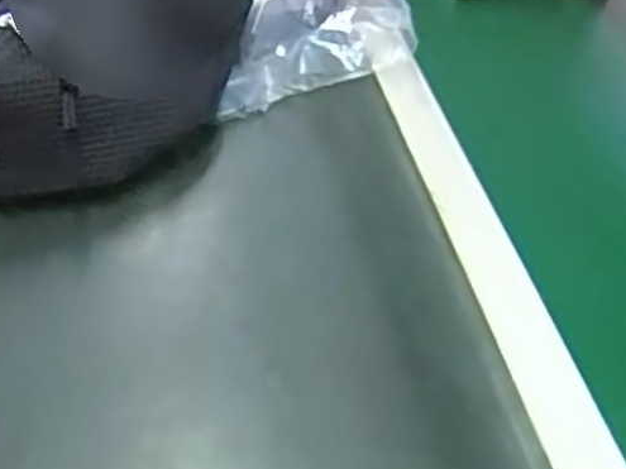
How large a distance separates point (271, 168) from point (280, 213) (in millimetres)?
39

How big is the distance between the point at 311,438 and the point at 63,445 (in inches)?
4.20

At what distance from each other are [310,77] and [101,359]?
9.93 inches

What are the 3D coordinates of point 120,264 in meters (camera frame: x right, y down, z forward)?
(-0.102, 0.016, 0.500)

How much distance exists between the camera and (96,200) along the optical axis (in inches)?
20.70

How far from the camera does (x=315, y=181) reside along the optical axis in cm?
54.9

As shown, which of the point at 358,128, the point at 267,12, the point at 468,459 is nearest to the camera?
the point at 468,459

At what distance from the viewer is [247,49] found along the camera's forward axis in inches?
25.00

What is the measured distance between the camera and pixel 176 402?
0.430m

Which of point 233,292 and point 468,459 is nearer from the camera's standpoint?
point 468,459

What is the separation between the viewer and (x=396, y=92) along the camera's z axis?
0.616 meters

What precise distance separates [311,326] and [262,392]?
1.87 inches

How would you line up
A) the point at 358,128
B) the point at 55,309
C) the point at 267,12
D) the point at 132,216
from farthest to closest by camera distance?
the point at 267,12 → the point at 358,128 → the point at 132,216 → the point at 55,309

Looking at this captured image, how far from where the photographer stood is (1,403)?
1.397ft

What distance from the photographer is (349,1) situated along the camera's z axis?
0.661 m

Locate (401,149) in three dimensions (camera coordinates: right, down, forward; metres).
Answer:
(0.055, -0.053, 0.568)

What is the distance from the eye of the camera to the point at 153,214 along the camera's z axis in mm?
534

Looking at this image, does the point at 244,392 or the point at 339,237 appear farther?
the point at 339,237

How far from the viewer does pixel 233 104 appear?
0.587 metres

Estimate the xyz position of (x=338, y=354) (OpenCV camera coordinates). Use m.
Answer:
(0.013, 0.058, 0.453)

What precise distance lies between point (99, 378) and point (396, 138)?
0.786ft

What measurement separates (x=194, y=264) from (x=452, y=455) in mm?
175
